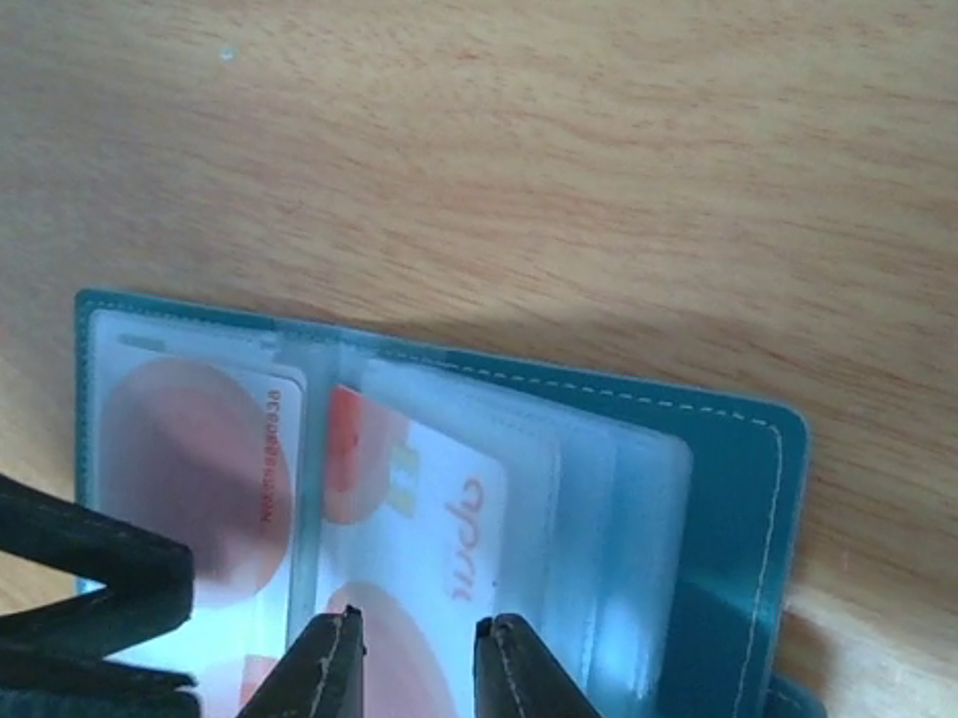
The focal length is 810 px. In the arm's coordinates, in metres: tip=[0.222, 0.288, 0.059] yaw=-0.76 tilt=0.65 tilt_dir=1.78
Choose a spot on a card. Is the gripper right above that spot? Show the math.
Card: pixel (411, 497)
Where the gripper would land: (512, 589)
Offset right in the image ~ -0.021 m
Offset up in the image ~ 0.009 m
Image right, in the arm's axes = (cos(yaw), sin(yaw)) = (cos(-0.76), sin(-0.76)) = (0.725, -0.689)
Image up, in the arm's axes = (-sin(yaw), cos(yaw)) = (0.689, 0.725)
Move = offset right * image right + offset up * image up = -0.021 * (0.725, -0.689) + 0.009 * (0.689, 0.725) = (-0.009, 0.021) m
New position = tip + move = (0.222, 0.288) + (-0.009, 0.021) = (0.213, 0.309) m
Distance to move = sqrt((-0.009)**2 + 0.021**2) = 0.023 m
Lined up (within 0.02 m)? 0.023 >= 0.02, so no
